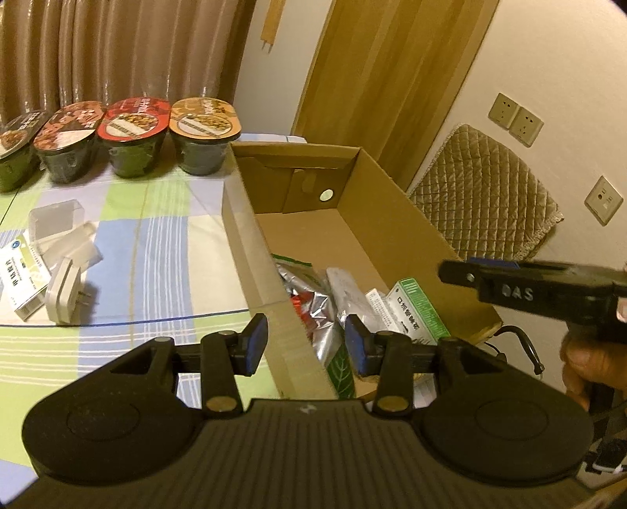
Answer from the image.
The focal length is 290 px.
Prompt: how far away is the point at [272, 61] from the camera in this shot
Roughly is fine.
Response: Around 80cm.

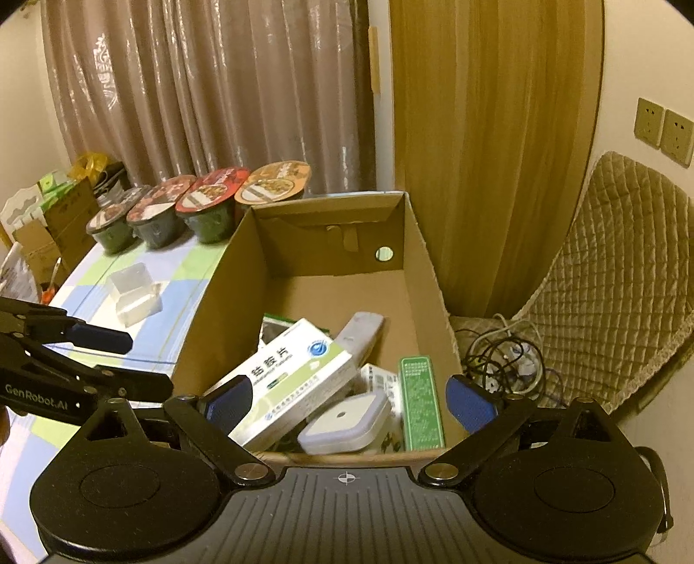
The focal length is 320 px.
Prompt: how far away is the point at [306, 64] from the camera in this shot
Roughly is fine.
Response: Around 113cm.

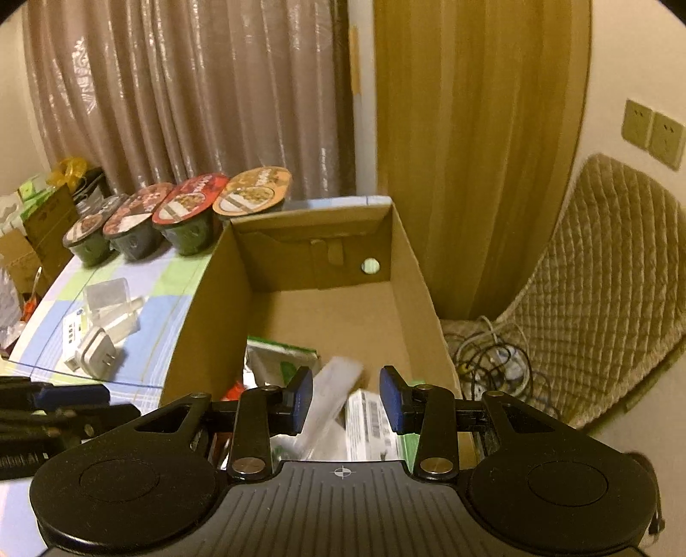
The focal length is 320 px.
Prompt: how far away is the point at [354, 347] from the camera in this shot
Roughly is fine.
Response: Around 39cm.

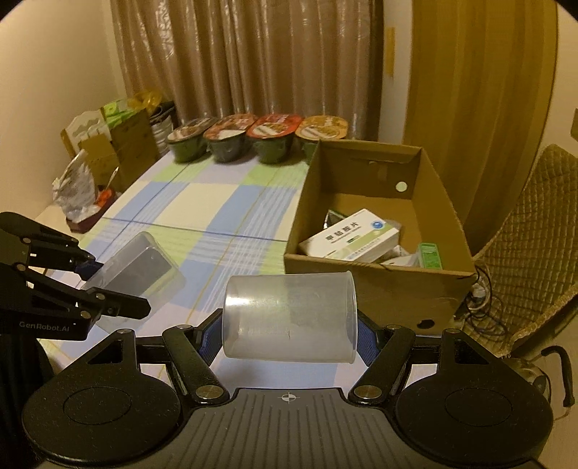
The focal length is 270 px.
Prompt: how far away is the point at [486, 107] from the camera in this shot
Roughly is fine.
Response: Around 53cm.

